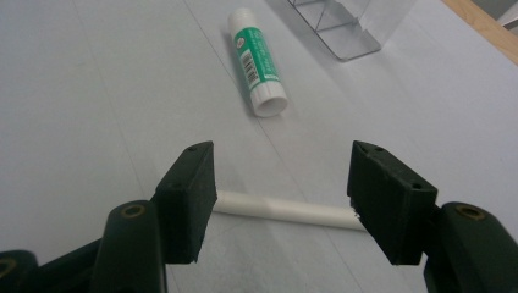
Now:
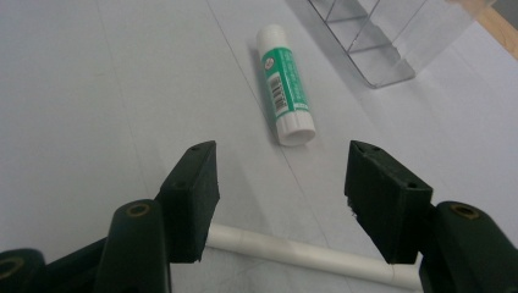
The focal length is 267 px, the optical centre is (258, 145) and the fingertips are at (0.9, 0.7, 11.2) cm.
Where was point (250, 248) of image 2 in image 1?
[233, 206]
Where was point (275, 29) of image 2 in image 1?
[244, 12]
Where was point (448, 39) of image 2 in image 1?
[405, 10]
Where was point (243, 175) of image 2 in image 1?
[223, 145]
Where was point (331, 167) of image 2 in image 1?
[306, 134]
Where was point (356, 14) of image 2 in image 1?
out of view
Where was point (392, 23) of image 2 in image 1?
[355, 2]
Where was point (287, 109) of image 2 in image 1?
[259, 80]
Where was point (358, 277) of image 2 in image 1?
[337, 228]
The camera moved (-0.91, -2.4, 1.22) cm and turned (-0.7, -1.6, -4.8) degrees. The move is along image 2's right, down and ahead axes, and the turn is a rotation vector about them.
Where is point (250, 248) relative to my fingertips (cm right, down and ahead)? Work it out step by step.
Same point in image 1: (233, 206)
Lens distortion: small
Without the rotation = (233, 206) rotated by (0.7, 1.6, 4.8) degrees = (236, 200)
Parallax in y = 200 − 248 = -48 px
Pixels from centre = 200 − 145 = 55 px
Depth = (focal length × move down − pixels from centre × move ahead) ÷ parallax = (267 × (-2.4) − 55 × 1.22) ÷ (-48) = (-640.8 − 67.1) ÷ (-48) = -707.9 ÷ (-48) = 14.7 cm
Right of the camera = (x − centre x) × depth ÷ focal length = (250 − 258) × 14.7 ÷ 267 = -0.4 cm
Down from the camera = (y − centre y) × depth ÷ focal length = (248 − 145) × 14.7 ÷ 267 = 5.7 cm
From the fingertips = (right, down, depth) − fingertips = (-0.4, 5.7, 14.7) − (0.9, 0.7, 11.2) = (-1.3, 5.0, 3.5) cm
If I closed now, would that point be between the fingertips? no
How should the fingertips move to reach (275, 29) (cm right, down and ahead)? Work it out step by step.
Same point in image 1: (244, 12)
Lens distortion: small, but the shift is too small to rely on once the turn is undone
Estimated depth ≈ 20.7 cm
Right of the camera = (x − centre x) × depth ÷ focal length = (275 − 258) × 20.7 ÷ 267 = 1.3 cm
Down from the camera = (y − centre y) × depth ÷ focal length = (29 − 145) × 20.7 ÷ 267 = -9.0 cm
From the fingertips = (right, down, depth) − fingertips = (1.3, -9.0, 20.7) − (0.9, 0.7, 11.2) = (0.4, -9.7, 9.5) cm
If I closed now, would that point be between the fingertips? no
